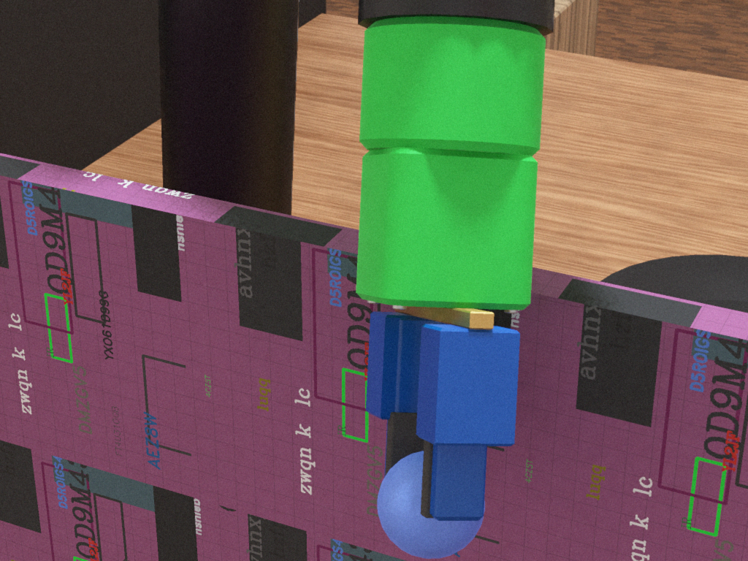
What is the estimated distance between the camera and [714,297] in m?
1.272

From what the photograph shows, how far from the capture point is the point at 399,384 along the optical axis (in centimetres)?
59.5

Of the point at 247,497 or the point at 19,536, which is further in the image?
the point at 19,536

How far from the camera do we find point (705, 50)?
4.037 meters

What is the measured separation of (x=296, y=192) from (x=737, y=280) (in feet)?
1.373

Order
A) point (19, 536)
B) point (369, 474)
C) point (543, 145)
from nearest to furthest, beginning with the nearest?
point (369, 474) → point (19, 536) → point (543, 145)

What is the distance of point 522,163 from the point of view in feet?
1.812

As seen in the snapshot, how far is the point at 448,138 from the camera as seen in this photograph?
1.769 feet

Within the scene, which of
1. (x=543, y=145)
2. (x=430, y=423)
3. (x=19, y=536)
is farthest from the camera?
(x=543, y=145)

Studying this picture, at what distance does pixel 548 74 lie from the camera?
1.729 metres

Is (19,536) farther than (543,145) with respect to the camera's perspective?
No

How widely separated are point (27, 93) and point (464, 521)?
93.6 cm

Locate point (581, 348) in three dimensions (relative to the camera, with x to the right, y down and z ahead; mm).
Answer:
(80, 26, 601)

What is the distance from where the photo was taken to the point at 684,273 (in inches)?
50.82

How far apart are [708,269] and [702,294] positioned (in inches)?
1.22

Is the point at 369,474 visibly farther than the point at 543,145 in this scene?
No

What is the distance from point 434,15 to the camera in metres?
0.540

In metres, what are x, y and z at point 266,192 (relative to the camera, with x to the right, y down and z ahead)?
(-0.057, -0.047, 0.826)

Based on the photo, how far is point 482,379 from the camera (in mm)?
533

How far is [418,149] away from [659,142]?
41.77 inches

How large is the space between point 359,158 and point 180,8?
77.4cm

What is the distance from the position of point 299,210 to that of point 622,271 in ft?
1.027

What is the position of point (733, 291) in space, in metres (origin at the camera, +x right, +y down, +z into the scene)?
(0.295, 0.009, 1.277)
